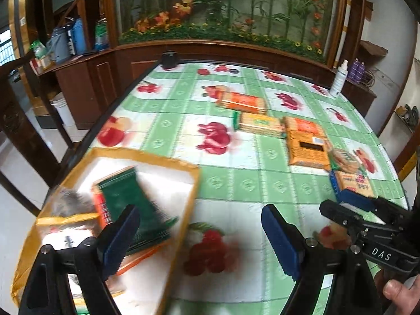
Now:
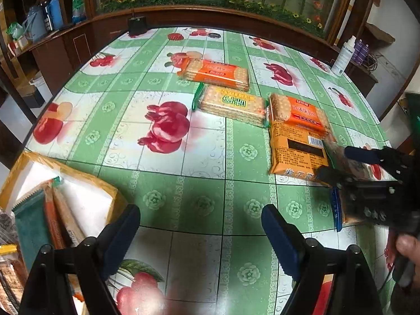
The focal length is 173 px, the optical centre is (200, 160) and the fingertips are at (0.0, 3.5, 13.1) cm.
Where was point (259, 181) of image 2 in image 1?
[281, 171]
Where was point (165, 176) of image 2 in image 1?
[219, 168]
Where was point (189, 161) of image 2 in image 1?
[235, 159]
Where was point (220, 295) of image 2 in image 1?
[267, 244]
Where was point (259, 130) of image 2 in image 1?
[277, 140]
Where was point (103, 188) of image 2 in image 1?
[187, 170]
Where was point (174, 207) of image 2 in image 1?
[229, 186]
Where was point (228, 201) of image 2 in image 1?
[263, 182]
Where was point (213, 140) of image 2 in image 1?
[248, 147]
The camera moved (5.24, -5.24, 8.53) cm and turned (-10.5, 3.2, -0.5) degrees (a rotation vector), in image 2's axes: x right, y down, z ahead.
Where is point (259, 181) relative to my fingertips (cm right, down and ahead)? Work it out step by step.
In image 1: (281, 171)
Lens distortion: small
With the camera's turn undone = (281, 171) rotated by (10.5, -3.2, 0.5) degrees = (270, 140)
Shift in y = 140 - 181 = -41 px
Pixels from centre = 140 - 160 = -20 px
Depth = (focal length * move down - pixels from centre * move ahead) / shift = (173 * (-5.24) - (-20) * 8.53) / (-41) = (-906.52 - (-170.6)) / (-41) = -735.92 / (-41) = 17.9 cm
Right of the camera ~ 6.4 cm
Down from the camera ~ 2.2 cm
From the fingertips = (right, down, depth) - fingertips = (6.4, 2.2, 17.9) - (0.0, 3.5, 13.1) = (6.4, -1.3, 4.8) cm
Would closing now pinch that exact spot? no
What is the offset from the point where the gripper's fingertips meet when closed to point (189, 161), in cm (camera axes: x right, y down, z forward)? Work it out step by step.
In image 1: (235, 159)
Lens distortion: small
With the camera's turn undone = (235, 159) rotated by (10.5, -3.2, 0.5) degrees = (226, 127)
Shift in x = 226 - 189 = 37 px
Pixels from centre = 226 - 200 = 26 px
Depth = (focal length * move right - pixels from centre * move ahead) / shift = (173 * 5.24 - 26 * 8.53) / 37 = (906.52 - 221.78) / 37 = 684.74 / 37 = 18.5 cm
Right of the camera = (x - centre x) * depth / focal length = (189 - 200) * 18.5 / 173 = -1.2 cm
Down from the camera = (y - centre y) * depth / focal length = (161 - 160) * 18.5 / 173 = 0.1 cm
From the fingertips = (right, down, depth) - fingertips = (-1.2, 0.1, 18.5) - (0.0, 3.5, 13.1) = (-1.2, -3.4, 5.4) cm
Would closing now pinch that exact spot? no
